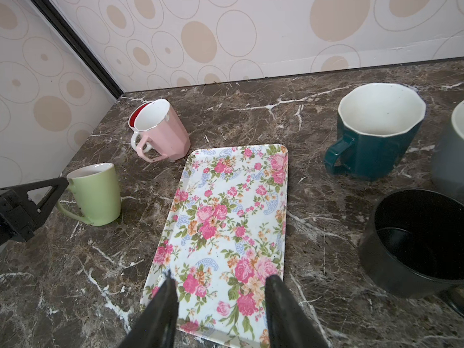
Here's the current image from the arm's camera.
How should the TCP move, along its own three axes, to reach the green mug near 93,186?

23.9 centimetres left, 11.6 centimetres down, 27.1 centimetres forward

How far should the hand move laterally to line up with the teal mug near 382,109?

20.2 centimetres right

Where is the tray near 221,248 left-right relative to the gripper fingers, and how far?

0.2 centimetres left

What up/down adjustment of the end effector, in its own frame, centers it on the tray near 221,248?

17.1 centimetres down

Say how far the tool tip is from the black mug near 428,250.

28.5 centimetres

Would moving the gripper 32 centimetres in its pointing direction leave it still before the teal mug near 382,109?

no

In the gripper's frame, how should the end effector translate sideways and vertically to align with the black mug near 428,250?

23.9 centimetres right, 10.2 centimetres down

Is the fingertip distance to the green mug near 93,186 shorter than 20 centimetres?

no

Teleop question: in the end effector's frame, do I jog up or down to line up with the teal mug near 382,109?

up

